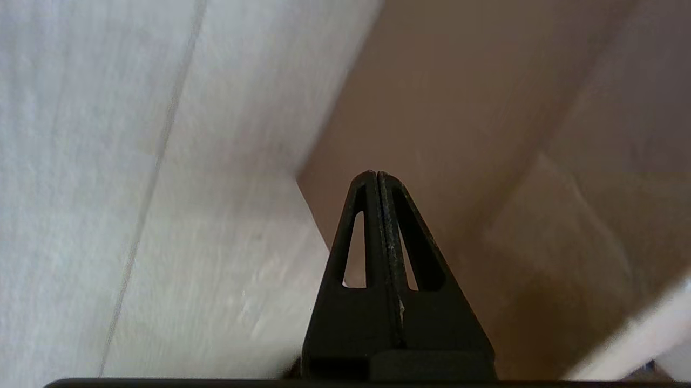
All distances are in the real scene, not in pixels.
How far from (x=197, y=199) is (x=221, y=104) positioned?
0.195 ft

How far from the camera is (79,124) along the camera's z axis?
0.15m

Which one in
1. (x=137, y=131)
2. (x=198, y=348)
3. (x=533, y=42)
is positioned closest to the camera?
(x=533, y=42)

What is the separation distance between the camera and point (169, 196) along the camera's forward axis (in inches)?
7.38

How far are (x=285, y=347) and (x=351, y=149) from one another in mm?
270

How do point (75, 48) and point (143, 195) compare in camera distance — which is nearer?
point (75, 48)

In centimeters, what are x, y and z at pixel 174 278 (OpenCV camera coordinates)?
(-11.3, 5.3, 23.0)

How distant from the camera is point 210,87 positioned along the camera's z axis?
0.16m

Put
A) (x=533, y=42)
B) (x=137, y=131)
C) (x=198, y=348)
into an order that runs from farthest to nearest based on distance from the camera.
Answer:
(x=198, y=348) → (x=137, y=131) → (x=533, y=42)

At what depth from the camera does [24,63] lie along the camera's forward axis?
0.416 feet

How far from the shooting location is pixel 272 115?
17.9 centimetres

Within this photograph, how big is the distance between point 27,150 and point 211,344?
8.50 inches

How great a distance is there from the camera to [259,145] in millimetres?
188

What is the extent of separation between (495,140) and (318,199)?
10.4cm

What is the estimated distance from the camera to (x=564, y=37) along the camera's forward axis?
109mm

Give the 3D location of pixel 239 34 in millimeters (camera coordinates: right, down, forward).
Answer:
(-45, -70, 148)

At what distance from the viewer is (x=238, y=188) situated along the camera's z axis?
202mm

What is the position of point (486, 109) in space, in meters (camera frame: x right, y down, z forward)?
(0.050, -0.032, 0.125)

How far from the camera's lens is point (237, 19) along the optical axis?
14.4 cm

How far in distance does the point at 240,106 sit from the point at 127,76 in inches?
1.86

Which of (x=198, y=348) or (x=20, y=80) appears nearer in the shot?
(x=20, y=80)

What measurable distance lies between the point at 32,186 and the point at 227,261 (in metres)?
0.11
